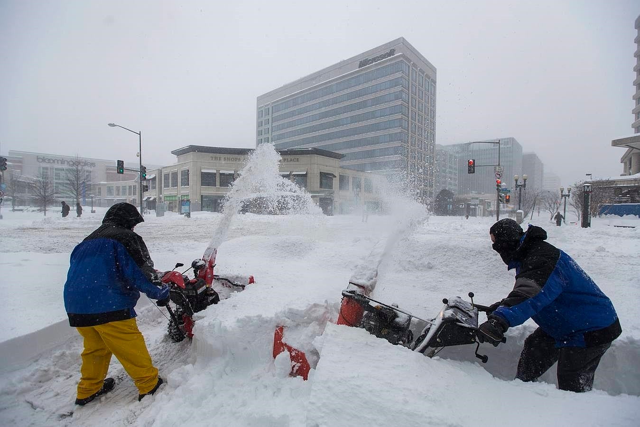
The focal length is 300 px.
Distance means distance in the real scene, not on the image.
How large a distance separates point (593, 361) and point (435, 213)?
56.0 meters

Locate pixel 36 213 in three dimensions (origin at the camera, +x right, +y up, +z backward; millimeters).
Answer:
(-27580, -23, -28938)

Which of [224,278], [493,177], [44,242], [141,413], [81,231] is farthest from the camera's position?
[493,177]

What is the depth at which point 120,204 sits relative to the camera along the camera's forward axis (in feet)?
9.66

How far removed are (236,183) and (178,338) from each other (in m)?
2.71

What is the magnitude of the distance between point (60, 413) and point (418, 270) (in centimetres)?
597

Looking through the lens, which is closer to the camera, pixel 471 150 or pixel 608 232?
pixel 608 232

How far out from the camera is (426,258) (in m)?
6.75

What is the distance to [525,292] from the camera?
2197 mm

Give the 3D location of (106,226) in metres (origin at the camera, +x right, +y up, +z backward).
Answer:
(-2.02, -0.12, -2.82)

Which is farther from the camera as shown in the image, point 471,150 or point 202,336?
point 471,150

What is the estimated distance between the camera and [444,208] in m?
55.7

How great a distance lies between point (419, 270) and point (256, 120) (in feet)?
258

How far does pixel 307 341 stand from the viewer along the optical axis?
2732 mm

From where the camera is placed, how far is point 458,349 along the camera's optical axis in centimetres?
349

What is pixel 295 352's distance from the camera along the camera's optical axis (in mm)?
2670

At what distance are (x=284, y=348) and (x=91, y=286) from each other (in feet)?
5.75

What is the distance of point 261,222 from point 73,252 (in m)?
17.1

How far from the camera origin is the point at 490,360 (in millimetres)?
3553

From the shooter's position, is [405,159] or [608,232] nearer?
[608,232]

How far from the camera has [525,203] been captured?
125ft

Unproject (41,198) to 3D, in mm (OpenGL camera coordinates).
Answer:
(-27406, 1520, -29344)

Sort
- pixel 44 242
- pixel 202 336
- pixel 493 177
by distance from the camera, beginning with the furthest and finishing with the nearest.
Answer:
pixel 493 177 > pixel 44 242 > pixel 202 336
